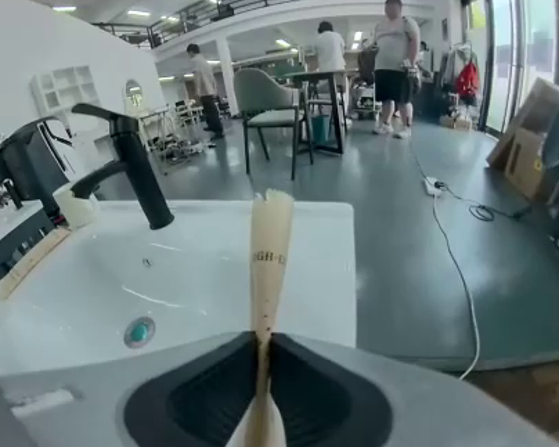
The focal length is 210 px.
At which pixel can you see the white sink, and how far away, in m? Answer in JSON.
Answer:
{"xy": [310, 237], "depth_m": 0.252}

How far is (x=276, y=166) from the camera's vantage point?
5.964ft

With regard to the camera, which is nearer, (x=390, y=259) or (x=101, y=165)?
(x=390, y=259)

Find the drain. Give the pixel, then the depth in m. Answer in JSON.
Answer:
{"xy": [141, 331], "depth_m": 0.268}

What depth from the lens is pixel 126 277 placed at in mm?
291

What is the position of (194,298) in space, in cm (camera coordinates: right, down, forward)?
(-11.8, 10.5, 26.7)

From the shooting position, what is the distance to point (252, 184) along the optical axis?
156.0 cm

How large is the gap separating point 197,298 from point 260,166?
1.720 meters

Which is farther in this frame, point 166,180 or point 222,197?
point 166,180

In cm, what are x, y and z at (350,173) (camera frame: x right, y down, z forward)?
(55.0, -38.4, 154.9)

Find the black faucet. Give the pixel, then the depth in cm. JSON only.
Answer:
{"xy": [136, 166], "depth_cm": 25.2}

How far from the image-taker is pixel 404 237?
927 mm

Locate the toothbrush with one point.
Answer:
(269,255)

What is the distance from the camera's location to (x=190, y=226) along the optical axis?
305mm

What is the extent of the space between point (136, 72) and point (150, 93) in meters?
0.545

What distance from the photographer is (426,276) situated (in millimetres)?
732

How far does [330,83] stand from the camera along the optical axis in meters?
1.553

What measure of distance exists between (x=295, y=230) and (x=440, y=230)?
3.452 feet

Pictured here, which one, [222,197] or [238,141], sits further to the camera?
[238,141]

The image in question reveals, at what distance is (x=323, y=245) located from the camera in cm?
24.0

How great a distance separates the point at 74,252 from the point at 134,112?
14.988ft
